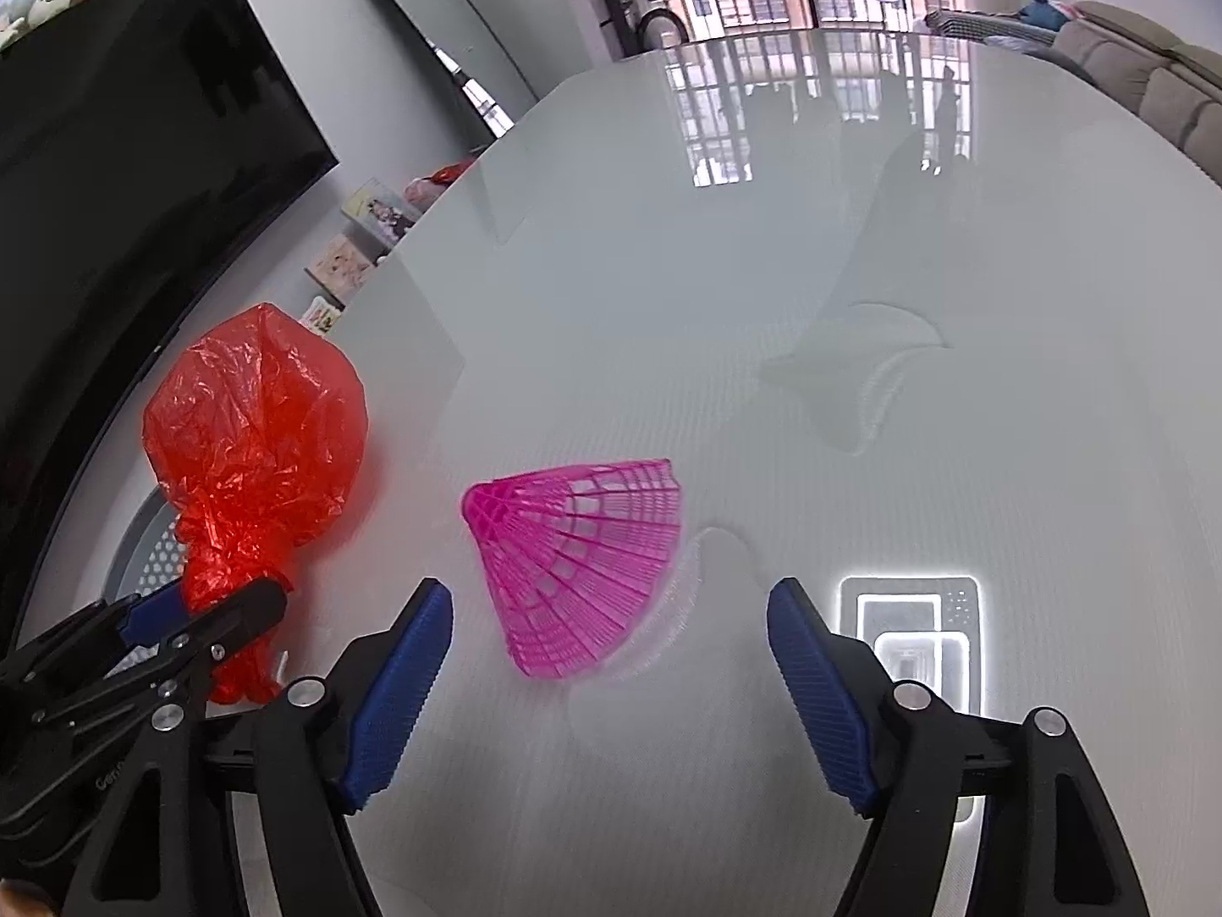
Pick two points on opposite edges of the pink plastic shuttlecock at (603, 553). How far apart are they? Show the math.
Actual size ≈ 6.6 cm
Opposite edges: (489, 592), (680, 527)
Size in pixels = sqrt((680 - 489)^2 + (592 - 527)^2) = 202 px
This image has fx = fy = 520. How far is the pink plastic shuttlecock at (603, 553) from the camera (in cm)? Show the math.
Depth = focal length * actual size / size in pixels = 520 * 6.6 / 202 = 17.0 cm
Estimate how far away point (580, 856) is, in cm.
11.0
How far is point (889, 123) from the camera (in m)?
0.30
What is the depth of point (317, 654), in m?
0.17
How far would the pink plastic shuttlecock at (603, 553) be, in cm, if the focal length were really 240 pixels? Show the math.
Depth = focal length * actual size / size in pixels = 240 * 6.6 / 202 = 7.8 cm
